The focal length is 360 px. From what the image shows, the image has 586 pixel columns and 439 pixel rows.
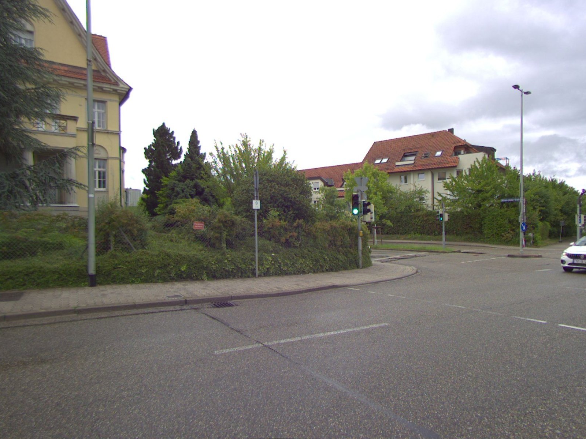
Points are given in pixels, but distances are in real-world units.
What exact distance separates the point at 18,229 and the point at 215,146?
9.26m

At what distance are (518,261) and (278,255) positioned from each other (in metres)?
13.4

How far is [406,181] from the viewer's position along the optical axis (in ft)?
163

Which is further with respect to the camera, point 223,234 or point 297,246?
point 297,246

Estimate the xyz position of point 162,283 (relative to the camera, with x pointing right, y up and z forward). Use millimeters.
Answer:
(-3157, -1495, 8618)

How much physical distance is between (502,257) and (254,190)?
15.1m

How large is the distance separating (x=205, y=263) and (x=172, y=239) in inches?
95.2

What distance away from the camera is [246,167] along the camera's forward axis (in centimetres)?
1624

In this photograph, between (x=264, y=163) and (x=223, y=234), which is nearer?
(x=223, y=234)

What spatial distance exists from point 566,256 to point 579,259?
17.1 inches

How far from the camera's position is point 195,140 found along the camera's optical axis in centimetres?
2014

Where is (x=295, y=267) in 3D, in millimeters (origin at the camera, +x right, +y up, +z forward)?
(63, -1512, 11833)

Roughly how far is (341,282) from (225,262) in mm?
3328

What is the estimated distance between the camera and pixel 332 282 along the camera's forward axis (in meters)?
10.0

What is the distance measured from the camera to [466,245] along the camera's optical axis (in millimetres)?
31097

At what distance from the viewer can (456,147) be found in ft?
159

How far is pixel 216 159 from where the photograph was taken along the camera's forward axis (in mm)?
16993

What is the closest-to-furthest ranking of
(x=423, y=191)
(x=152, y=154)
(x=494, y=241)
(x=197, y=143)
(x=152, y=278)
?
(x=152, y=278) < (x=197, y=143) < (x=152, y=154) < (x=494, y=241) < (x=423, y=191)

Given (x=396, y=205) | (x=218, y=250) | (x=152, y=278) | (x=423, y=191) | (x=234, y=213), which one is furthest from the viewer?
(x=423, y=191)

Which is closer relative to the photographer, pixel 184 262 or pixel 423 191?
pixel 184 262

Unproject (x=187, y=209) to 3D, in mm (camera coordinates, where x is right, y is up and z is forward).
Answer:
(-3620, 342, 12247)

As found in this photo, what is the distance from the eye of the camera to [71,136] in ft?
58.3

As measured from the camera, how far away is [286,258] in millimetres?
11648
